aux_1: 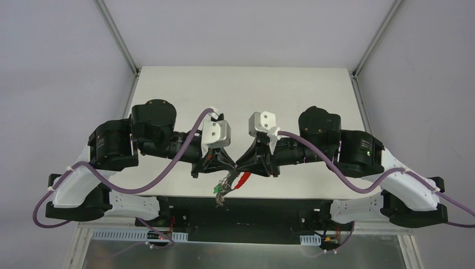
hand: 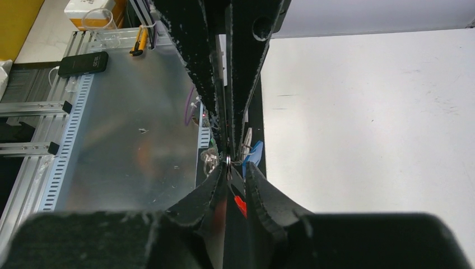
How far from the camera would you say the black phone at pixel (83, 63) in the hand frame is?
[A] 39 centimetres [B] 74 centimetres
[B]

